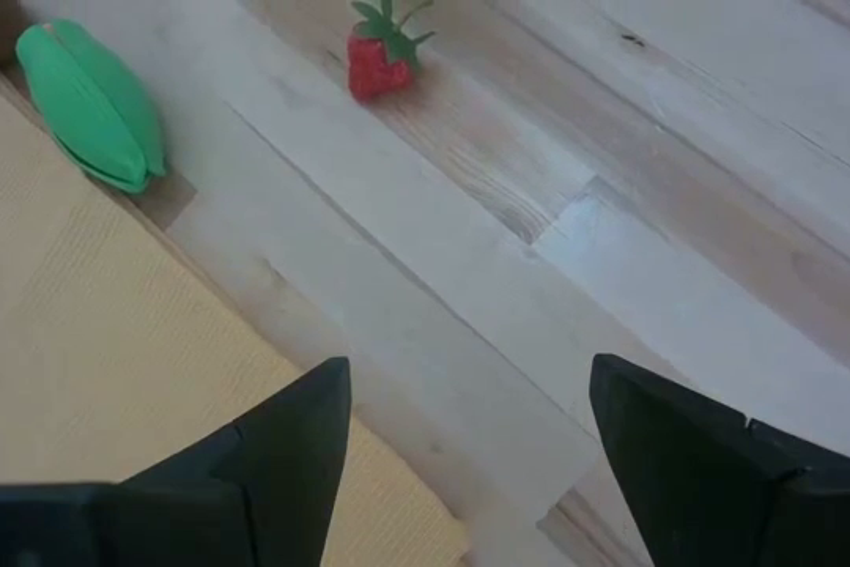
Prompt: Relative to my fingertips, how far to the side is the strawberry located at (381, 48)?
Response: Maybe 1.2 in left.

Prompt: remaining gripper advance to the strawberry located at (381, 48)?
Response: Around 5.9 in to go.

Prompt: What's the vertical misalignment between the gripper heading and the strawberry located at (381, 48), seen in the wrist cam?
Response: Just 2.9 in up.

